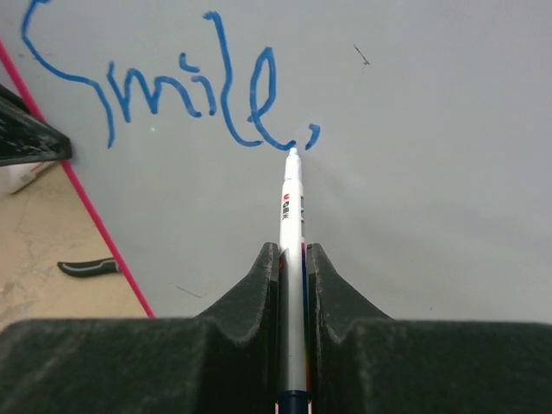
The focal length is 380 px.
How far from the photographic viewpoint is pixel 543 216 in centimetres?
19.5

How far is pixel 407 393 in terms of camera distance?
3.0cm

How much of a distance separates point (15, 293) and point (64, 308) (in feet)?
0.26

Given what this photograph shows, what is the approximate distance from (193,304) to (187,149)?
4.97 inches

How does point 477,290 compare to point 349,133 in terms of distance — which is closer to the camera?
point 349,133

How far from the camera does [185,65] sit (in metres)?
0.19

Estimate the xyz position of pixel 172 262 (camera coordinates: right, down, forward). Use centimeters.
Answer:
(-7.1, 3.8, 26.1)

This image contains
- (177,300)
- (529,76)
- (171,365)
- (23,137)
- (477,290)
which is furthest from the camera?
(177,300)

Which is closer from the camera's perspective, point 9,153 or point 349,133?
point 349,133

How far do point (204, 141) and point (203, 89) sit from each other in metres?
0.03

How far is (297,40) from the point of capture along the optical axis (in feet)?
0.56

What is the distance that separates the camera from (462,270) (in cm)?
22.4

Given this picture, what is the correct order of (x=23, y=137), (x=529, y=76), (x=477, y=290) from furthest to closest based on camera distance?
(x=477, y=290), (x=23, y=137), (x=529, y=76)

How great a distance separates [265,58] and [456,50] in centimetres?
8.6

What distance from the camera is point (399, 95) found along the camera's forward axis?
17.4cm

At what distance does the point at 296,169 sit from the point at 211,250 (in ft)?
0.33

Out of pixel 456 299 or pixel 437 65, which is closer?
pixel 437 65

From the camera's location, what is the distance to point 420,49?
16.2 cm

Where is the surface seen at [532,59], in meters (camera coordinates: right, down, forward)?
(0.112, -0.064, 0.156)

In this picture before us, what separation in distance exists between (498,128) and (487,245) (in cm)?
7.3

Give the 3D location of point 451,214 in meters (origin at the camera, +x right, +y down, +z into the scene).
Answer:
(0.098, 0.004, 0.204)

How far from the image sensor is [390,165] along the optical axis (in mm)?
194

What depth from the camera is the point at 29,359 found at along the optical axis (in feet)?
0.11
